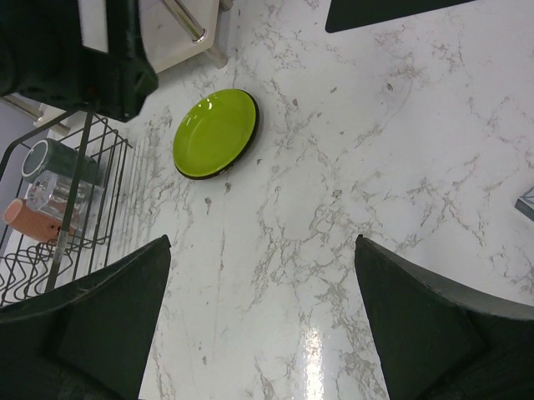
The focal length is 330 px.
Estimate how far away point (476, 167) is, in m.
0.318
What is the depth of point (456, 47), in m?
0.377
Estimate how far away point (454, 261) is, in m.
0.296
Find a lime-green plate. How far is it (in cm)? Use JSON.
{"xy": [215, 132], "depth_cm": 50.5}
